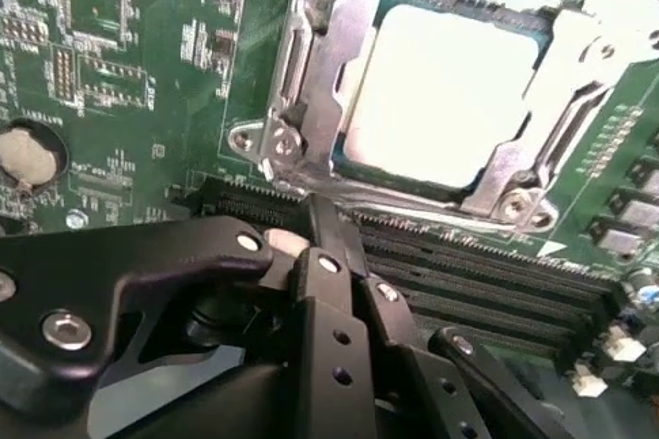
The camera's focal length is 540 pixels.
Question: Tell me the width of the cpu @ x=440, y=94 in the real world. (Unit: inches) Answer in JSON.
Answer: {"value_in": 1.7}

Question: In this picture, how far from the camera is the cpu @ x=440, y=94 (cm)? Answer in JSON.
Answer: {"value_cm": 13.9}

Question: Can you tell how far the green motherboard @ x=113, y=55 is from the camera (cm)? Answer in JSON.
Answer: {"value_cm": 15.2}

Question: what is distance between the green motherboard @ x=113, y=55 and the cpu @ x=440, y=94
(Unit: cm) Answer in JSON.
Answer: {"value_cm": 9.1}

